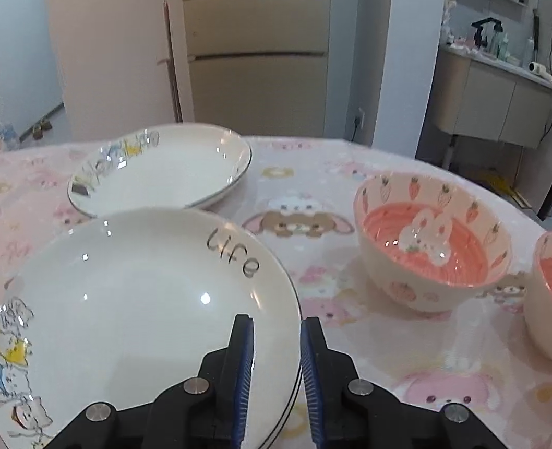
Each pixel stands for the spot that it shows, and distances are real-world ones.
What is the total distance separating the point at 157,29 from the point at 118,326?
5.325 feet

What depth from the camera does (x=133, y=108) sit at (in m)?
1.596

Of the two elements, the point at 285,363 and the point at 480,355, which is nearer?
the point at 285,363

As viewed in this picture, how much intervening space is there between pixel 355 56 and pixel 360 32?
0.149 m

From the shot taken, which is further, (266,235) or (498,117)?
(498,117)

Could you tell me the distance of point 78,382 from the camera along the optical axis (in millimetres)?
158

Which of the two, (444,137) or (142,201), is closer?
(142,201)

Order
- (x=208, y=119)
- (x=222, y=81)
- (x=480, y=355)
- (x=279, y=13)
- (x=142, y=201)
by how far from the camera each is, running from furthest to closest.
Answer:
(x=208, y=119)
(x=222, y=81)
(x=279, y=13)
(x=142, y=201)
(x=480, y=355)

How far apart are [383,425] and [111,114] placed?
1.955 metres

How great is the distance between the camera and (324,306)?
0.220m

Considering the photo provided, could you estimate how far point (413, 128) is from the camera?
1.330 m

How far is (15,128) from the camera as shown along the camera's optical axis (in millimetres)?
2268

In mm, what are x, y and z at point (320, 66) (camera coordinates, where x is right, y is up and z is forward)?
(163, 585, 1079)

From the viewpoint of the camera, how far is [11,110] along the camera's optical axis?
2.168 metres

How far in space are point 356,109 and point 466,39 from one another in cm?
83.5

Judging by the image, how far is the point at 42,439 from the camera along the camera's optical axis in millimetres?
110

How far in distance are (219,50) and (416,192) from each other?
1039 millimetres

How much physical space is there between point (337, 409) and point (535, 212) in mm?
2243

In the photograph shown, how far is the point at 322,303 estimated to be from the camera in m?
0.221

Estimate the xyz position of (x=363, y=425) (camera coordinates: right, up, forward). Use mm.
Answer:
(21, -48, 64)

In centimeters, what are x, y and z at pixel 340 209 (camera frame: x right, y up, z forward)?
(6.3, 1.5, 30.9)

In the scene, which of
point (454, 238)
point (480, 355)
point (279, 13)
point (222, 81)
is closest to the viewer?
point (480, 355)

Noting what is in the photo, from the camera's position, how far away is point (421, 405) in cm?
15.8
